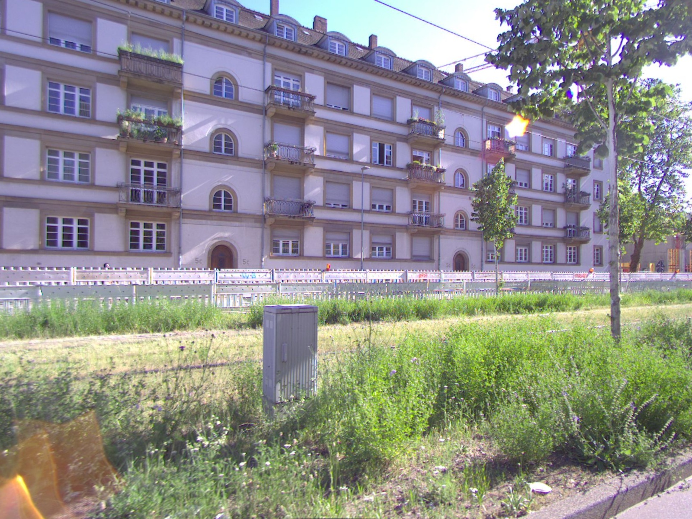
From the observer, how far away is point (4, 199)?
19241 millimetres

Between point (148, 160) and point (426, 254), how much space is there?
19.9 meters

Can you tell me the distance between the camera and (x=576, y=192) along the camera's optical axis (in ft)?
138

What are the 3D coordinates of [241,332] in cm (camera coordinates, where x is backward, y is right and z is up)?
(-989, -246, -164)

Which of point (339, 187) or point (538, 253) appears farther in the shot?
point (538, 253)

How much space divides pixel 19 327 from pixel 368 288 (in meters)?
10.6

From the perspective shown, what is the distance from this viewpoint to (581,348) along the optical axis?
15.3 feet

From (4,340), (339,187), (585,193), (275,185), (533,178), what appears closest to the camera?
(4,340)

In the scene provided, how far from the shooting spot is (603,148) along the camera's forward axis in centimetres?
540

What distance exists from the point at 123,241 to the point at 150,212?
196 cm

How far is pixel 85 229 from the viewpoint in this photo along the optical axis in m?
21.0

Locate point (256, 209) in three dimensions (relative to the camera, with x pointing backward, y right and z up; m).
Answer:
(-25.38, -5.38, 2.87)

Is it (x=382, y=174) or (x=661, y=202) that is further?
(x=661, y=202)

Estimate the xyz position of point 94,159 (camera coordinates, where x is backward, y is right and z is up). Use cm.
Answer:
(-2112, -1256, 479)

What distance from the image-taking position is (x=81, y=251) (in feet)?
68.3

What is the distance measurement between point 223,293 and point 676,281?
30.9 meters

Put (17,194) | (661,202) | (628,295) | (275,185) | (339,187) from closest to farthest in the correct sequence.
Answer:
(17,194) → (628,295) → (275,185) → (339,187) → (661,202)

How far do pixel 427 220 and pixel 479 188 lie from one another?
45.8 feet

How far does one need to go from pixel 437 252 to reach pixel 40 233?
24922 millimetres

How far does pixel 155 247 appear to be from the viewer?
22702mm

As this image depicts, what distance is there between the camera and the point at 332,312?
1281 cm

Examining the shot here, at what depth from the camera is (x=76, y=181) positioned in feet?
67.9

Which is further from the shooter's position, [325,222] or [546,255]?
[546,255]
